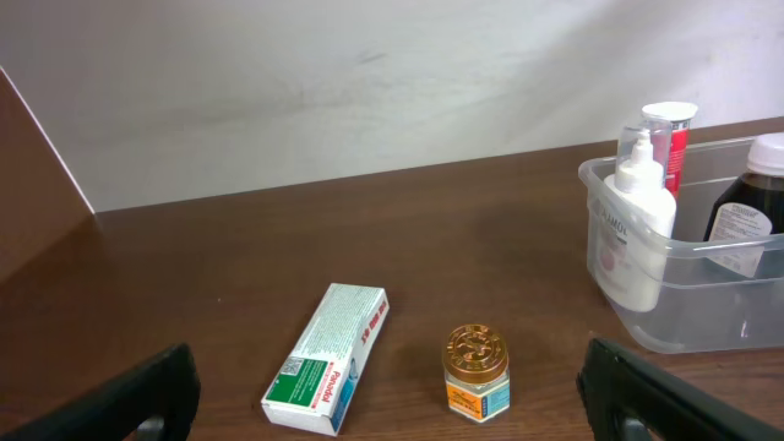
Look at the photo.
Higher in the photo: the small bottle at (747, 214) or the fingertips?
In the photo, the small bottle at (747, 214) appears higher than the fingertips.
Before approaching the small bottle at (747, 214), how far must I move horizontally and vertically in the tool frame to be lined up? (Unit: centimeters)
Move the gripper 21.5 centimeters right and 2.9 centimeters down.
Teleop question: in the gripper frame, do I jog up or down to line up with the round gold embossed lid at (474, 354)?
You'd move down.
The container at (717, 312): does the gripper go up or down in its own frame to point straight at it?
In the gripper's own frame, the vertical direction toward the container at (717, 312) is down.
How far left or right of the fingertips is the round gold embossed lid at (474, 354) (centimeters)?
Close to 4.9 centimeters right.
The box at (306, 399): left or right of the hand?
From what I can see, left.
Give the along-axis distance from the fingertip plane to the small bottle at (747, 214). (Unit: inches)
It's 5.7 inches.
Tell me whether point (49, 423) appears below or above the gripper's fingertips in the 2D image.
In the 2D image, point (49, 423) is below the gripper's fingertips.
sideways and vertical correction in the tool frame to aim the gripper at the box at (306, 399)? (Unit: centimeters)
The alignment correction needed for the box at (306, 399) in the gripper's frame is 5.6 centimeters left and 14.5 centimeters down.
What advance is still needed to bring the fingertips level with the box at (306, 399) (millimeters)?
Still 109 millimeters.
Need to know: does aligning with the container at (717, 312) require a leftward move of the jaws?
nope
